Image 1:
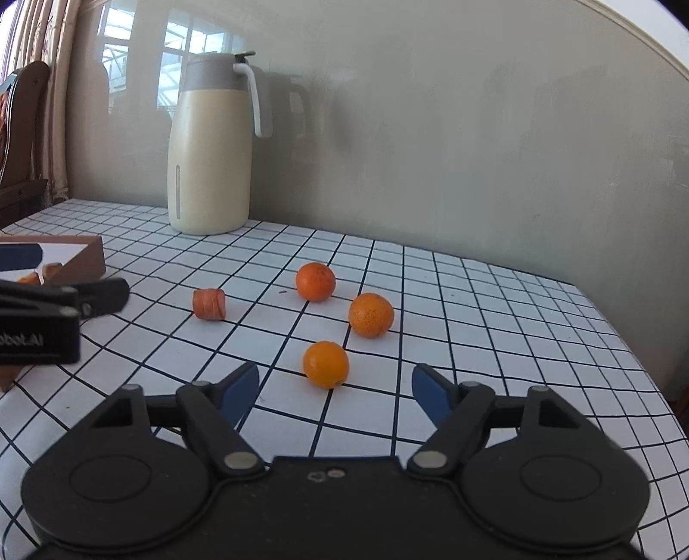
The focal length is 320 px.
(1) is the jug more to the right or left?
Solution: left
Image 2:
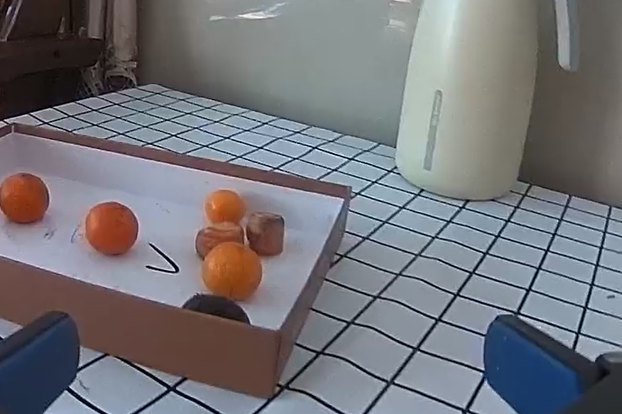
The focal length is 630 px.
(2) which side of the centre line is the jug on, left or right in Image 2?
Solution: right
